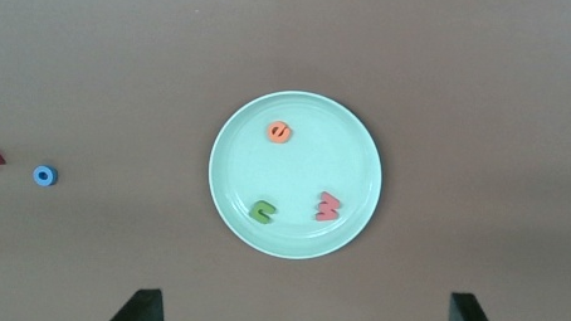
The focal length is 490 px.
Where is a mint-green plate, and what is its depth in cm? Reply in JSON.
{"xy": [330, 155], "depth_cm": 57.2}
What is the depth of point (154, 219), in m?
0.602
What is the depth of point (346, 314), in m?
0.609
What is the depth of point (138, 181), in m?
0.595
